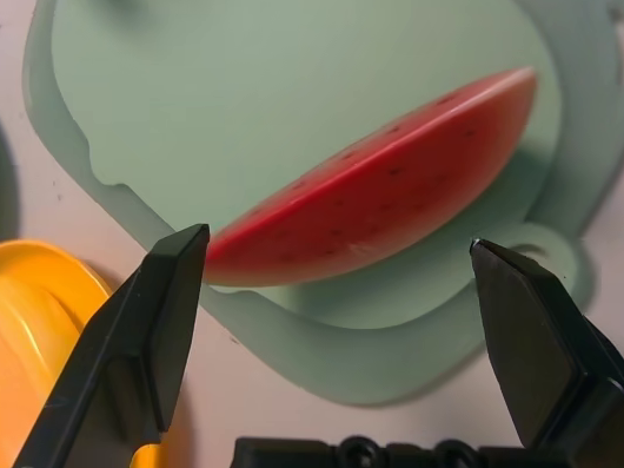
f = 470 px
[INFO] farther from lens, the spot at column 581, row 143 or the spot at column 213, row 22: the spot at column 213, row 22
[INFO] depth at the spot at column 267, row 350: 24.0 cm
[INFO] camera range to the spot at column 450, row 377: 20.0 cm
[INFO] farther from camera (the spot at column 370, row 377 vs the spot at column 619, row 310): the spot at column 370, row 377
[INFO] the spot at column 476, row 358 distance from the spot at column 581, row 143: 9.4 cm
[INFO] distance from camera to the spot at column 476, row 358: 19.5 cm
